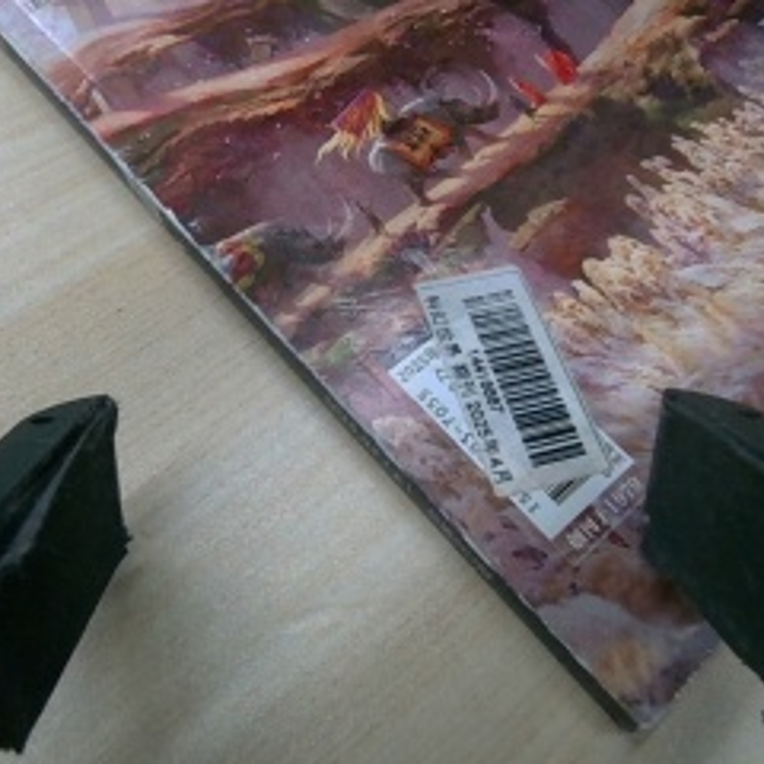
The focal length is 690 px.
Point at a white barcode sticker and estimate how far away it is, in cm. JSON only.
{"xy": [539, 450], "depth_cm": 10.6}
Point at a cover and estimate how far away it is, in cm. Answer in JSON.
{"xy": [717, 160], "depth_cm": 13.7}
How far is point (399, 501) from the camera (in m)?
0.11
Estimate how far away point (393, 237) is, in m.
0.13
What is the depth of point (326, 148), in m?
0.14
